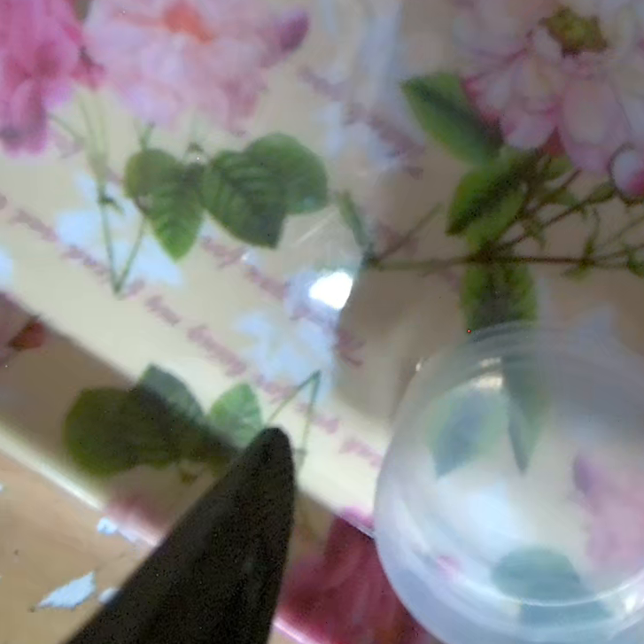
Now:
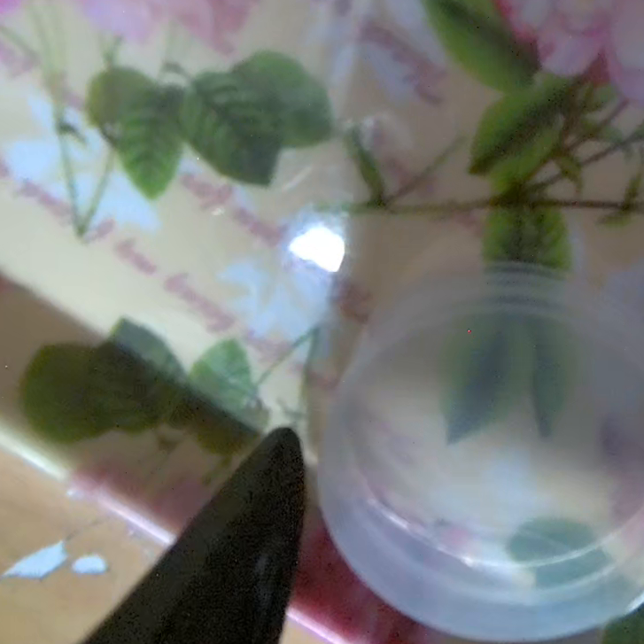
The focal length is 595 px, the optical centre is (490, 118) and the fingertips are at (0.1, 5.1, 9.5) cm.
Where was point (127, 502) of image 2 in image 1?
[151, 530]
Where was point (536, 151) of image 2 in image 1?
[504, 214]
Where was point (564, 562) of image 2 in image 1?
[540, 587]
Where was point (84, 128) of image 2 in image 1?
[121, 200]
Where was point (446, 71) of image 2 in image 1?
[424, 147]
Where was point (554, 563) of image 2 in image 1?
[531, 589]
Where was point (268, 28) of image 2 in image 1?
[275, 114]
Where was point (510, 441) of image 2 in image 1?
[491, 477]
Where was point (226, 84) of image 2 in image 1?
[239, 161]
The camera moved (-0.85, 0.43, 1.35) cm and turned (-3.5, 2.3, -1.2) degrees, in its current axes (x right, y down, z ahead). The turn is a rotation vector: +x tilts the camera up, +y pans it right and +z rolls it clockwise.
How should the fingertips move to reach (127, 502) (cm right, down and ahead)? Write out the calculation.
Match in image 1: (151, 530)
Lens distortion: small, but non-square pixels can throw off triangulation
Depth ~ 8.9 cm
Right of the camera ~ -5.5 cm
Down from the camera ~ 5.4 cm
Offset = (right, down, depth) - fingertips = (-5.5, 5.4, 8.9) - (0.1, 5.1, 9.5) = (-5.6, 0.3, -0.6) cm
If I closed now, would that point be between the fingertips? no
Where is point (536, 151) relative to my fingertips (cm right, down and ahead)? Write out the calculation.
Match in image 1: (504, 214)
Lens distortion: small
Corrected for the turn = (504, 214) rotated by (3.5, -2.3, 1.2) degrees = (478, 177)
Parallax in x = 478 - 536 = -58 px
Pixels from centre = 478 - 490 = -12 px
Depth = (focal length * move right - pixels from centre * move ahead) / parallax = (595 * (-0.85) - (-12) * 1.35) / (-58) = (-505.75 - (-16.2)) / (-58) = -489.55 / (-58) = 8.4 cm
Right of the camera = (x - centre x) * depth / focal length = (536 - 490) * 8.4 / 595 = 0.6 cm
Down from the camera = (y - centre y) * depth / focal length = (151 - 118) * 8.4 / 595 = 0.5 cm
Offset = (right, down, depth) - fingertips = (0.6, 0.5, 8.4) - (0.1, 5.1, 9.5) = (0.5, -4.6, -1.1) cm
If I closed now, would that point be between the fingertips? no
